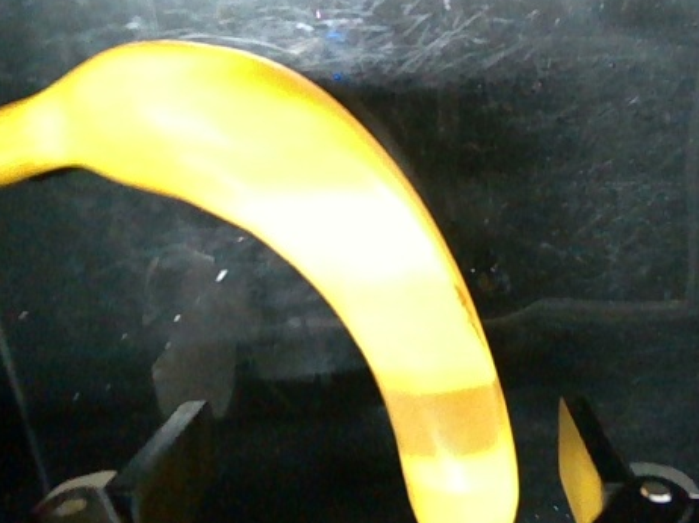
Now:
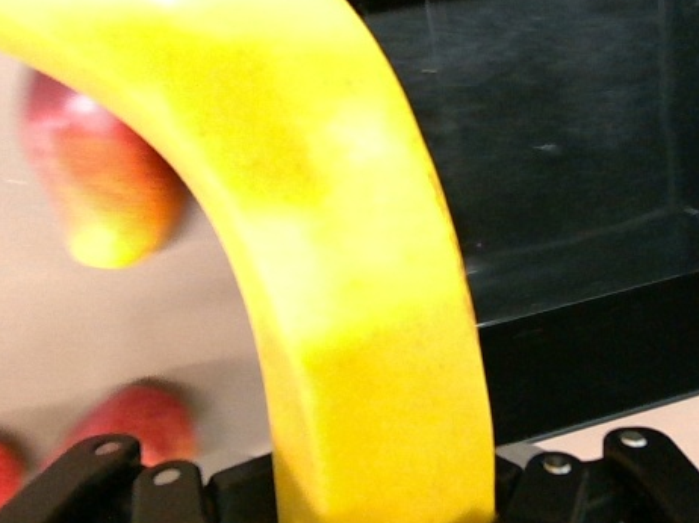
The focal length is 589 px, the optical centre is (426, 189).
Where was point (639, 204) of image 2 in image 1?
[653, 382]
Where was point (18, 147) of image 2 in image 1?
out of view
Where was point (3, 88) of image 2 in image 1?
out of view
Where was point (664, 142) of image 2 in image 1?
out of view
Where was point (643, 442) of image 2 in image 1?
on the gripper
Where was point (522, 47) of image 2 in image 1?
[475, 58]
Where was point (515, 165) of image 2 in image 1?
hidden
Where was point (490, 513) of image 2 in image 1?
moved
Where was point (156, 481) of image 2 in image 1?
on the gripper
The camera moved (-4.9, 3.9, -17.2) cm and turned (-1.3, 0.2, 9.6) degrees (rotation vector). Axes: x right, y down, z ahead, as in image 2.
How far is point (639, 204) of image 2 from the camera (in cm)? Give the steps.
Same point in image 1: (653, 382)
Lens distortion: small
With the camera's turn undone = (653, 382) rotated by (1.3, -0.2, -9.6) degrees = (677, 327)
Disparity in y = 327 - 204 = 123 px
Pixels from centre = 327 - 189 = 138 px
Depth = (focal length * move down - pixels from centre * move ahead) / disparity = (589 * 3.9 - 138 * (-17.2)) / 123 = (2297.1 - (-2373.6)) / 123 = 4670.7 / 123 = 38.0 cm
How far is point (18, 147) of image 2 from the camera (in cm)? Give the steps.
Same point in image 1: out of view, so can't triangulate
Depth by eye: about 30.7 cm
